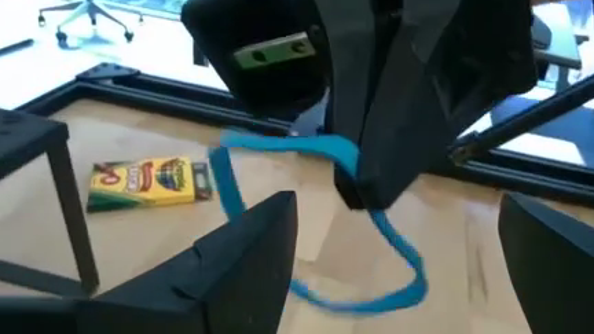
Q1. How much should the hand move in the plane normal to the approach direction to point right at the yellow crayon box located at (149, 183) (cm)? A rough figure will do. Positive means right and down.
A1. -22, 15

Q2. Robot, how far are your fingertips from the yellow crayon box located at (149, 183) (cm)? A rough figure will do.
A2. 41

